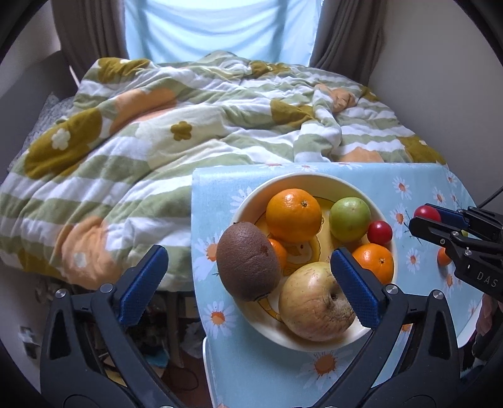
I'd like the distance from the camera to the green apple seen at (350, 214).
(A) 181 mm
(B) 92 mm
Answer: A
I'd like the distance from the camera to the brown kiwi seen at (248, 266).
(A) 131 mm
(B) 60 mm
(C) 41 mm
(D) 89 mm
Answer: A
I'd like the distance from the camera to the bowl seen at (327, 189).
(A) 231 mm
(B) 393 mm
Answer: A
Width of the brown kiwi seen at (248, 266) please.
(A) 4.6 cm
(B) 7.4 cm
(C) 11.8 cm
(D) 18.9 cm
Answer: A
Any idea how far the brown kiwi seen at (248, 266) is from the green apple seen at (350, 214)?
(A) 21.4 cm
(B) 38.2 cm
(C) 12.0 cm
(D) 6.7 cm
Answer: C
